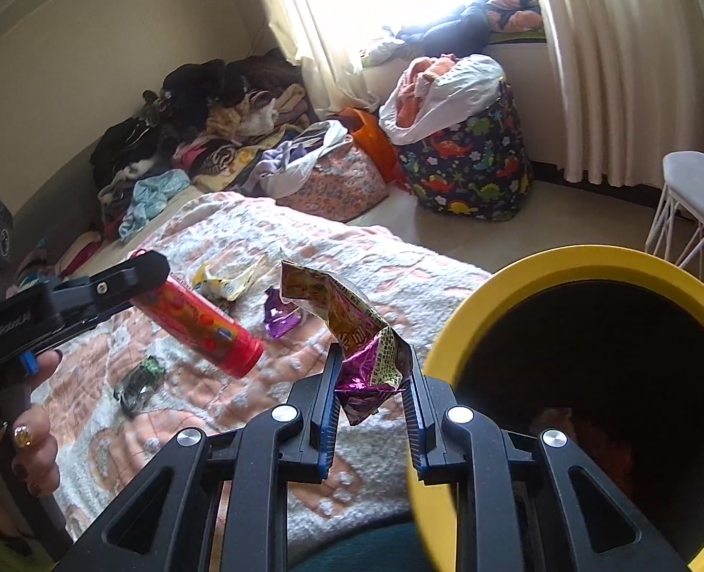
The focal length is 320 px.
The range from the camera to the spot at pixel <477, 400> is 0.182m.
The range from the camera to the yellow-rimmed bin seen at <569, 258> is 0.193m.
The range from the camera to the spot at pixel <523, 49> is 0.801m.
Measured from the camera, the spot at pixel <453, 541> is 0.095m away.
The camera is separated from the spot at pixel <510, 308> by 0.192m.
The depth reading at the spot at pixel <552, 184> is 1.106m.
